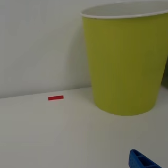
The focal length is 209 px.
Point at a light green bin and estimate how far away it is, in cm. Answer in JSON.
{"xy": [127, 59], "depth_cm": 40.9}
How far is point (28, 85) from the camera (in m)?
0.643
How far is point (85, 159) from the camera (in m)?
0.383
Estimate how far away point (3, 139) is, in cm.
46.7
